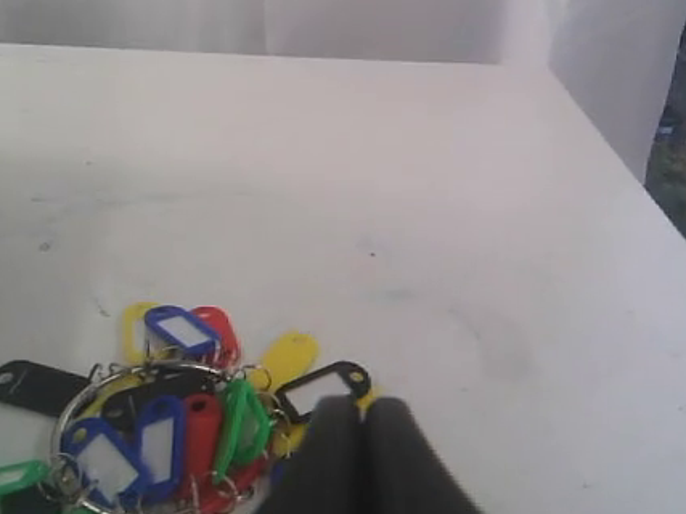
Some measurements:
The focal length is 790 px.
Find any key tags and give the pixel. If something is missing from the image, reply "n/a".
(150, 445)
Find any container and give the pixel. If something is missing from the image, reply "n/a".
n/a
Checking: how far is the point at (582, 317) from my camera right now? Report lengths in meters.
0.432
